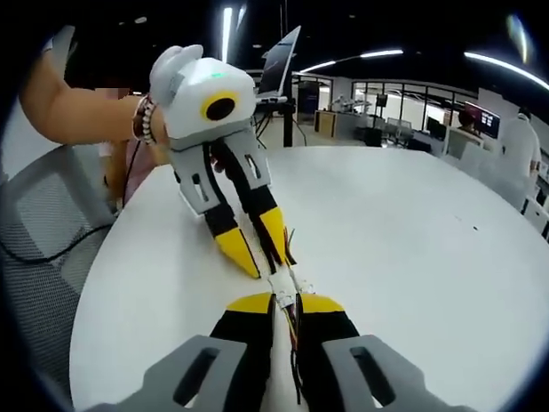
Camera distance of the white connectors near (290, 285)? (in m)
Roughly 0.150 m.
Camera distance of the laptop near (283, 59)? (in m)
Roughly 0.446 m.
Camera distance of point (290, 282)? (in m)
Roughly 0.153 m.
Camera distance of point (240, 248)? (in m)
Roughly 0.151 m.
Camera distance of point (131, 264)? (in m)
Roughly 0.160 m.
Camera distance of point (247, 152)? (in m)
Roughly 0.170 m.
